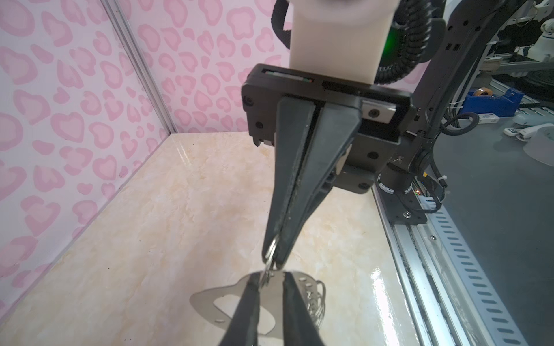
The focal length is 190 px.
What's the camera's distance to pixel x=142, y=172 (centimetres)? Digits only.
63.1
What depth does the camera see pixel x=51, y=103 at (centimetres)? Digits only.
45.1
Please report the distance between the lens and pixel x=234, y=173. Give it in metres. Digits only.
0.573
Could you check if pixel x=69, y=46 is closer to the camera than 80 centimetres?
yes
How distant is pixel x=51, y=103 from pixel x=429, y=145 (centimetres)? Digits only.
81.3
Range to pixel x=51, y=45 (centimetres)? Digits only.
45.2
